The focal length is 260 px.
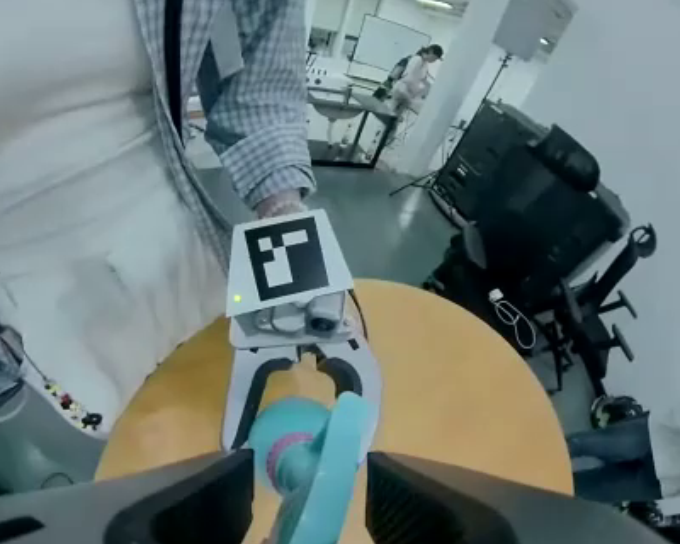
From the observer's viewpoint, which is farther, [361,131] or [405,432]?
[361,131]

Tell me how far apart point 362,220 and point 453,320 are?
1486 mm

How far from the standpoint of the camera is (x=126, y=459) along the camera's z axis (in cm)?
22.5

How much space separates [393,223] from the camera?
205.2cm

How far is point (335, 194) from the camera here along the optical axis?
209.0 cm

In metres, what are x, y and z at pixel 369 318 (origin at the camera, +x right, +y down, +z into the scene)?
(0.060, 0.091, 0.505)

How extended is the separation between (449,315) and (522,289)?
3.976 ft

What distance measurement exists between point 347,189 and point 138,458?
86.47 inches

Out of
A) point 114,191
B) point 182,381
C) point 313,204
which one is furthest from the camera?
point 313,204

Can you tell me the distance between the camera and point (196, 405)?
0.310m

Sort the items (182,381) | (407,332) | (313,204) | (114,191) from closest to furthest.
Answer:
(114,191), (182,381), (407,332), (313,204)

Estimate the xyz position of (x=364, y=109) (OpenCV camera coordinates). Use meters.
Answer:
(0.232, -1.381, 2.117)

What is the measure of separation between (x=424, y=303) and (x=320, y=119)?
217.6 cm

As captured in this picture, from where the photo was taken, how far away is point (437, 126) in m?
2.312

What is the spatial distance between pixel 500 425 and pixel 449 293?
2.655 ft

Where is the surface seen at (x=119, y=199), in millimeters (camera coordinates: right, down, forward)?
(-190, -75, 183)

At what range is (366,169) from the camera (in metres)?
2.493

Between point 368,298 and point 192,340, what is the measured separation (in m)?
0.346

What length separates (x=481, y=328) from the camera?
0.593 metres

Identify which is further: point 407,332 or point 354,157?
point 354,157

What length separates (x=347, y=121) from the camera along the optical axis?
2254mm

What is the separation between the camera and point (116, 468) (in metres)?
0.211

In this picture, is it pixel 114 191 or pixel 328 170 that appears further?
pixel 328 170
